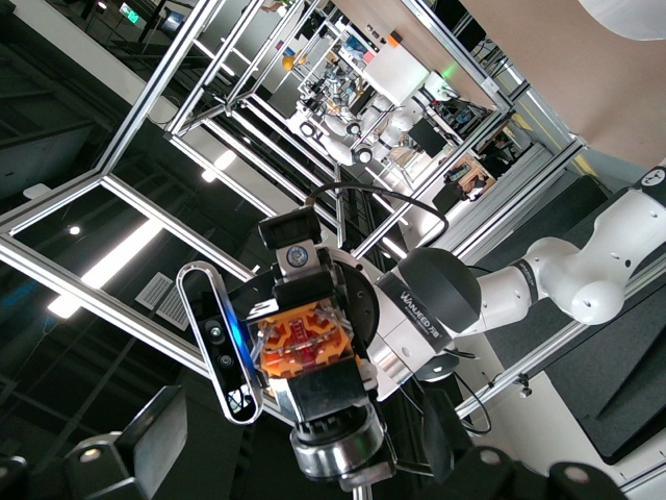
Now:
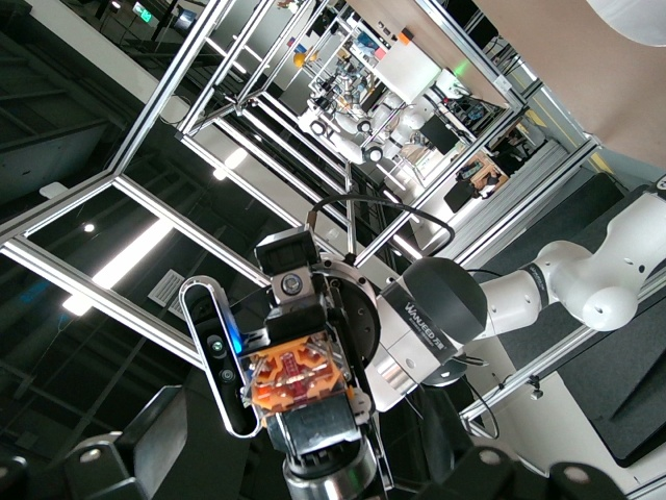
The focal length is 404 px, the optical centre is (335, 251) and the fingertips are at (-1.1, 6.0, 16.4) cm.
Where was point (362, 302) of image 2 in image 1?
[362, 285]
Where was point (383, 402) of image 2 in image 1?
[380, 390]
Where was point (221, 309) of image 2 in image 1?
[219, 295]
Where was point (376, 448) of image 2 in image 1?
[381, 421]
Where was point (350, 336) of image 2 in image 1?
[350, 317]
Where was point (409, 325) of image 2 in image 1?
[405, 313]
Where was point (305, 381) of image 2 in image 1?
[313, 348]
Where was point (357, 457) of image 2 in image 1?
[364, 425]
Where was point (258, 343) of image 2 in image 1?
[266, 310]
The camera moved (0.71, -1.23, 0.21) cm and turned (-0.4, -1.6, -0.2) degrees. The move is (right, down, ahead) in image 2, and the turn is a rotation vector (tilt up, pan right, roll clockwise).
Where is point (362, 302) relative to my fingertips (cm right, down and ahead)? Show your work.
In image 1: (362, 285)
Lens distortion: small
Without the rotation = (362, 285) rotated by (0.4, 1.6, 0.2) degrees = (373, 282)
Disparity in y = 282 - 302 = -20 px
Pixels from centre = 282 - 251 = 31 px
Depth = (focal length * move down - pixels from centre * move ahead) / disparity = (404 * (-1.23) - 31 * 0.21) / (-20) = (-496.92 - 6.51) / (-20) = -503.43 / (-20) = 25.2 cm
Right of the camera = (x - centre x) * depth / focal length = (362 - 335) * 25.2 / 404 = 1.7 cm
Down from the camera = (y - centre y) * depth / focal length = (302 - 251) * 25.2 / 404 = 3.2 cm
From the fingertips = (right, down, depth) - fingertips = (1.7, 3.2, 25.2) - (-1.1, 6.0, 16.4) = (2.8, -2.8, 8.8) cm
Between the fingers? no
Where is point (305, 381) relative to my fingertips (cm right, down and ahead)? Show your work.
In image 1: (313, 348)
Lens distortion: small
Without the rotation = (313, 348) rotated by (0.4, 1.6, 0.2) degrees = (324, 345)
Disparity in y = 345 - 381 = -36 px
Pixels from centre = 345 - 251 = 94 px
Depth = (focal length * move down - pixels from centre * move ahead) / disparity = (404 * (-1.23) - 94 * 0.21) / (-36) = (-496.92 - 19.74) / (-36) = -516.66 / (-36) = 14.4 cm
Right of the camera = (x - centre x) * depth / focal length = (305 - 335) * 14.4 / 404 = -1.1 cm
Down from the camera = (y - centre y) * depth / focal length = (381 - 251) * 14.4 / 404 = 4.6 cm
From the fingertips = (right, down, depth) - fingertips = (-1.1, 4.6, 14.4) - (-1.1, 6.0, 16.4) = (0.0, -1.4, -2.0) cm
Between the fingers? maybe
